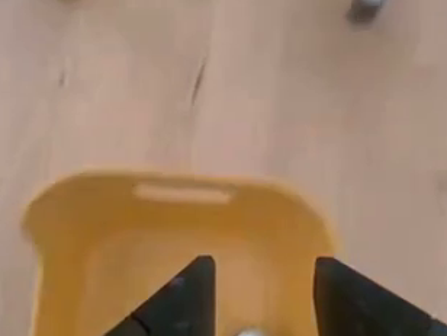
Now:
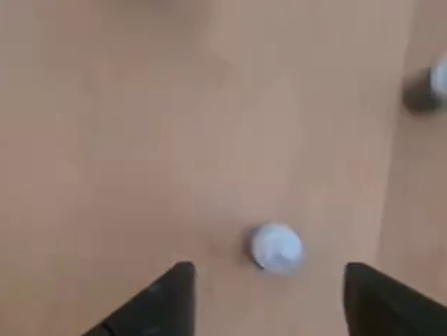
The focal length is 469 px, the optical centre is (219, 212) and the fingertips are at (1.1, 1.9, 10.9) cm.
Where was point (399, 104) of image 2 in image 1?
out of view
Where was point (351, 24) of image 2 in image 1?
out of view
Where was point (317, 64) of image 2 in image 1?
out of view
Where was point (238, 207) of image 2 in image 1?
out of view
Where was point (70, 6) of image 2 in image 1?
[330, 39]
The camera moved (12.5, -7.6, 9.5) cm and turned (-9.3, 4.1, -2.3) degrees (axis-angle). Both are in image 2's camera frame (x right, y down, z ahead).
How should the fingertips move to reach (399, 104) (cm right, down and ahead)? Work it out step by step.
In image 1: out of view, so can't triangulate
Depth ~ 22.0 cm
Right of the camera = (x - centre x) * depth / focal length = (399 - 219) * 22.0 / 469 = 8.4 cm
Down from the camera = (y - centre y) * depth / focal length = (104 - 212) * 22.0 / 469 = -5.1 cm
Offset = (right, down, depth) - fingertips = (8.4, -5.1, 22.0) - (1.1, 1.9, 10.9) = (7.3, -7.0, 11.1) cm
Between the fingers? no
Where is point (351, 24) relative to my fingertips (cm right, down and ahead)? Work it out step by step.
In image 1: out of view, so can't triangulate
Depth ~ 22.0 cm
Right of the camera = (x - centre x) * depth / focal length = (351 - 219) * 22.0 / 469 = 6.2 cm
Down from the camera = (y - centre y) * depth / focal length = (24 - 212) * 22.0 / 469 = -8.8 cm
Offset = (right, down, depth) - fingertips = (6.2, -8.8, 22.0) - (1.1, 1.9, 10.9) = (5.1, -10.7, 11.1) cm
Between the fingers? no
